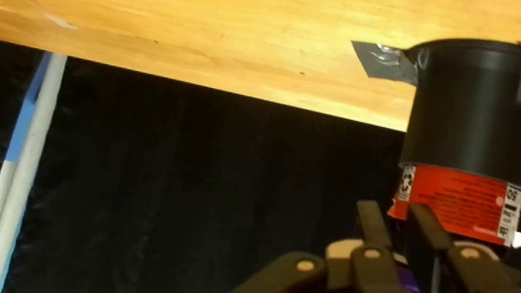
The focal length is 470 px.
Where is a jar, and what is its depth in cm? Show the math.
Position in the image: (459, 203)
Edges: (399, 187), (518, 217)
Apparent size = sqrt((518 - 399)^2 + (217 - 187)^2) = 123 px
True size: about 6.8 cm
Depth = focal length * true size / apparent size = 470 * 6.8 / 123 = 26.0 cm
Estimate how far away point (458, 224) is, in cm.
25.3
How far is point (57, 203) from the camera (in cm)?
87.4
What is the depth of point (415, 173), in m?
0.272
